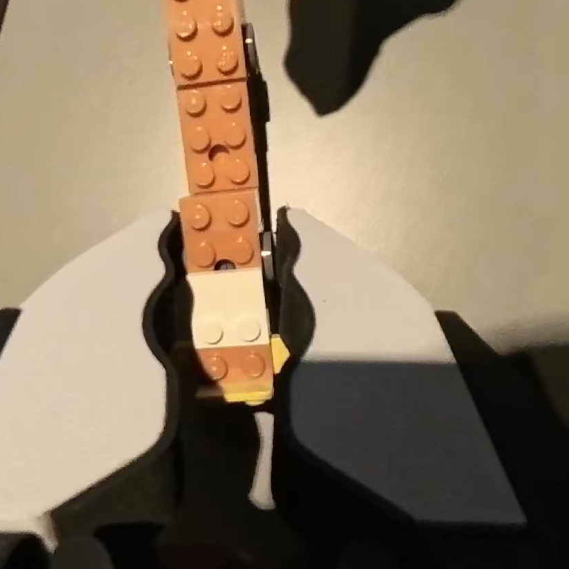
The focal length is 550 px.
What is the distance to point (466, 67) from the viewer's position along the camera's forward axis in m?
0.150

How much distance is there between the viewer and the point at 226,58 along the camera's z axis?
118 mm

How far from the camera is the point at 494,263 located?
146 millimetres

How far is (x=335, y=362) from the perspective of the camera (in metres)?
0.085

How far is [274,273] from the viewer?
5.05 inches

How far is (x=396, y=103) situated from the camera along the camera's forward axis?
0.150 meters

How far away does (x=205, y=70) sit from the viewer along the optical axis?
11.9 centimetres
